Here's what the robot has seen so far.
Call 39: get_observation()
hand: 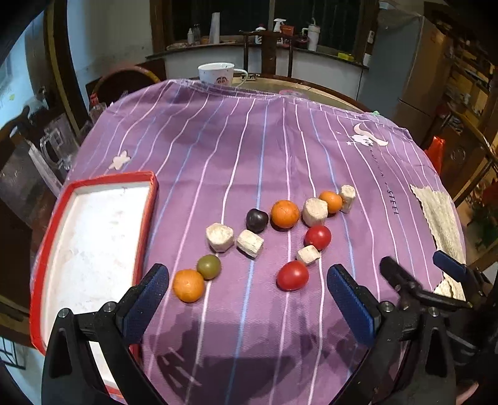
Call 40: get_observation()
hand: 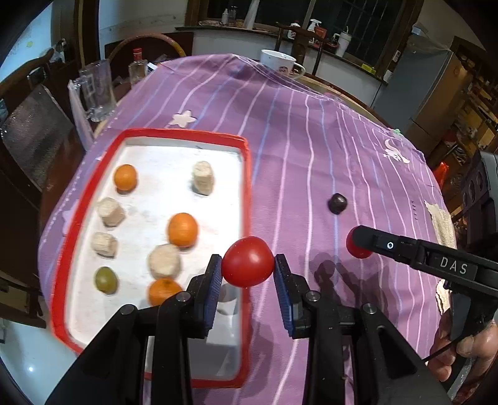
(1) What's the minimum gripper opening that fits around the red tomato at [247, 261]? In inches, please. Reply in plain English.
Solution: That'd be about 1.3 inches.
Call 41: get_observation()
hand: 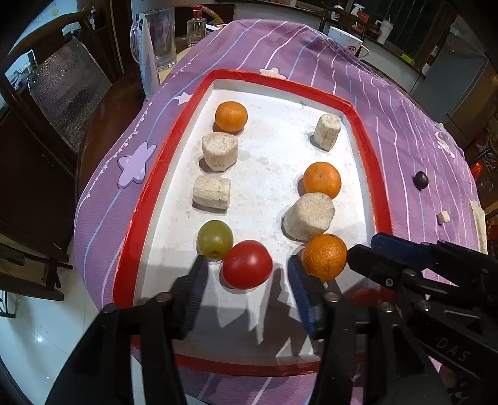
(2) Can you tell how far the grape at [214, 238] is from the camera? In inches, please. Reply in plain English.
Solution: Its depth is about 4.8 inches.
